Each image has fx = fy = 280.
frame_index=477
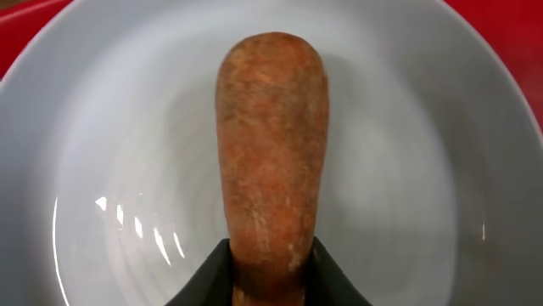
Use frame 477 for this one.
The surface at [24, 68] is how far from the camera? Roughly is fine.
It's about 9cm away.

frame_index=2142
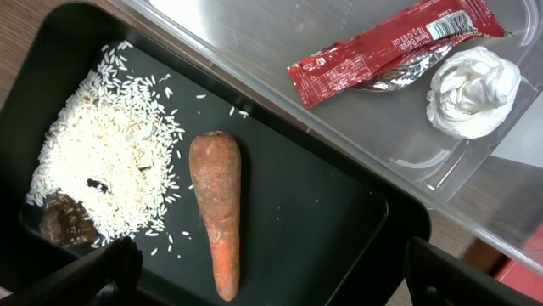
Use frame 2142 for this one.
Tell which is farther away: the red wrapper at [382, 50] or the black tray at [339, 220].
Looks like the black tray.

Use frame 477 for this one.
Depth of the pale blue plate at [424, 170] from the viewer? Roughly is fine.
About 10cm from the camera.

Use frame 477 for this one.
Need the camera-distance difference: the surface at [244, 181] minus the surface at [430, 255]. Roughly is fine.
Depth difference is -2cm.

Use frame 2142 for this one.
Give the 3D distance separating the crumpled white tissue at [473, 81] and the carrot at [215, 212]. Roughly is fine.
Looks like 18cm.

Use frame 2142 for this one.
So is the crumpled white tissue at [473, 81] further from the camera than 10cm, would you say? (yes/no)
yes

